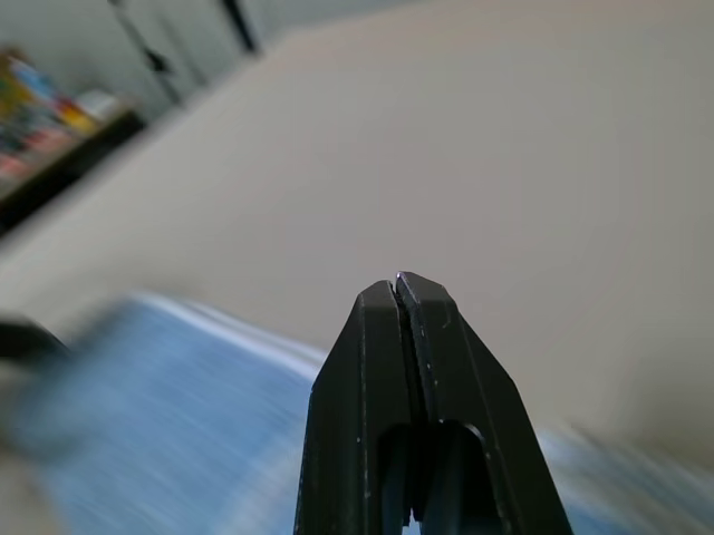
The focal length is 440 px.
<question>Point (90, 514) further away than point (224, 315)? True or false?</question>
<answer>false</answer>
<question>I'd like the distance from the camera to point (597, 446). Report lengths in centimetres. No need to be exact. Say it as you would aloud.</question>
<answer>thirteen centimetres</answer>
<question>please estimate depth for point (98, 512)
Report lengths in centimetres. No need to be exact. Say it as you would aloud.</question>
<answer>twenty centimetres</answer>
